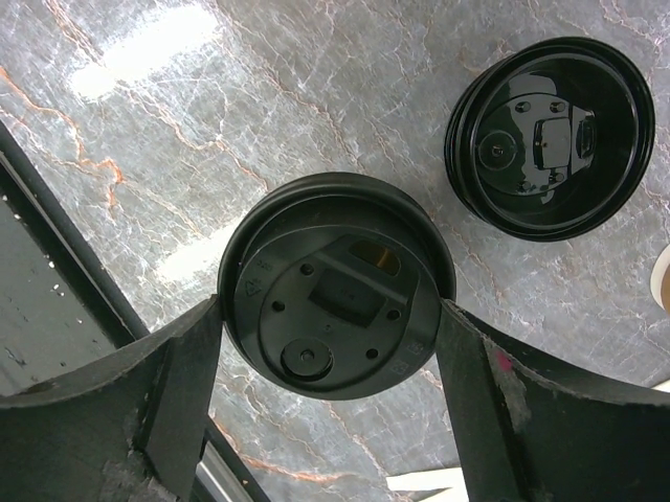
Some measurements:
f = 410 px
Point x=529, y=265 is 0.000 m above the tabletop.
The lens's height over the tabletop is 0.230 m.
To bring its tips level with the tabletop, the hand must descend 0.096 m.
